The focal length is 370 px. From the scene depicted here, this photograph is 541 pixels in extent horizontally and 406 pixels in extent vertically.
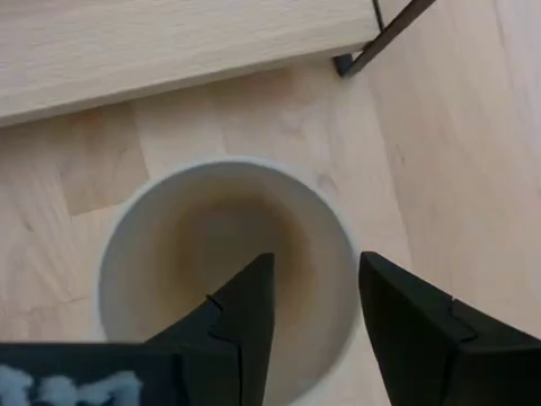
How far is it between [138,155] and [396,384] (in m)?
0.182

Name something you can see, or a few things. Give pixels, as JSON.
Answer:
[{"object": "beige cup", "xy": [225, 271]}]

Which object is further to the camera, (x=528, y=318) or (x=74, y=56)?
(x=528, y=318)

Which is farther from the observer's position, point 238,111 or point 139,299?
point 238,111

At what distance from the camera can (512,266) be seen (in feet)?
0.745

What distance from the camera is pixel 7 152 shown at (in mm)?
207

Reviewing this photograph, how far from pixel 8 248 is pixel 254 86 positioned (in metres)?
0.167

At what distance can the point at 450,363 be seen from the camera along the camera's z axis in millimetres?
58

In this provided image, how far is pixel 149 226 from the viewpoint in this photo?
0.128m

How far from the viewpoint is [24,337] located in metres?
0.207

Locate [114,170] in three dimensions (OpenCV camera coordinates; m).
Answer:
(-0.089, -0.018, 0.211)

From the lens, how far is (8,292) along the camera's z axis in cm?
20.6

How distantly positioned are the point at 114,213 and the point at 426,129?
194 mm

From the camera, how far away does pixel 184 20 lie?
0.171 metres

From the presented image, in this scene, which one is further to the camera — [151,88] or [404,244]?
[404,244]

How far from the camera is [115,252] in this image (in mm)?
112

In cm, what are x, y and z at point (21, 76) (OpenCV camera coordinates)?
(-11.0, -5.6, 16.4)

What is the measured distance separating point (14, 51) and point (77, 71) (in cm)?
2.8
